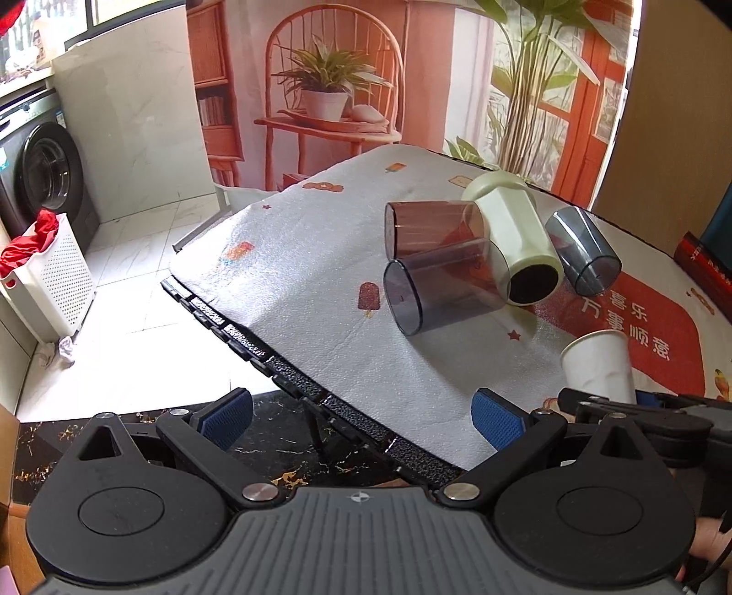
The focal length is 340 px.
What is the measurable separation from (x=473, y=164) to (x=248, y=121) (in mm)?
727

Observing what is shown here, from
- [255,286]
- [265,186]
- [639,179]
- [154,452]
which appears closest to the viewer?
[154,452]

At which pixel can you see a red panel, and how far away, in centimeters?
(650, 330), 30.0 centimeters

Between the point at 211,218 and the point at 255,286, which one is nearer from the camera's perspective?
the point at 255,286

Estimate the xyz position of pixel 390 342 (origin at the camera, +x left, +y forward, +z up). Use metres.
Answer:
(-0.024, 0.288, -0.027)

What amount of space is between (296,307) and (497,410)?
0.751 feet

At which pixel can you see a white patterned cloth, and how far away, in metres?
(320, 293), 0.326 metres

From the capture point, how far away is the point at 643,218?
534mm

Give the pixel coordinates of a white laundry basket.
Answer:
(46, 275)

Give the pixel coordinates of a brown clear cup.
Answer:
[430,227]

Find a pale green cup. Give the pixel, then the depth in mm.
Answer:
(515, 240), 289 mm

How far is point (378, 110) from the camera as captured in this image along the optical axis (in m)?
0.752

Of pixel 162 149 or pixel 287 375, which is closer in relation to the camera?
pixel 287 375

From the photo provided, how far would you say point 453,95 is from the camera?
25.53 inches

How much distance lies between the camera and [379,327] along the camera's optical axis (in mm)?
300

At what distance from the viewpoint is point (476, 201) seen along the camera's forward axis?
344 mm

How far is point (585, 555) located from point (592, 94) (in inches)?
31.85

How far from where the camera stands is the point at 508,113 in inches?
24.32

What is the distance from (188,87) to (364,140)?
959 mm

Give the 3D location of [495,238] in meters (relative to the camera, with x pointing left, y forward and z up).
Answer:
(-0.128, 0.306, 0.069)

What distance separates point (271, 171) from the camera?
3.362 ft

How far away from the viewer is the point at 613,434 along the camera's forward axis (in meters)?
0.075

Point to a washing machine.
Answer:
(41, 179)
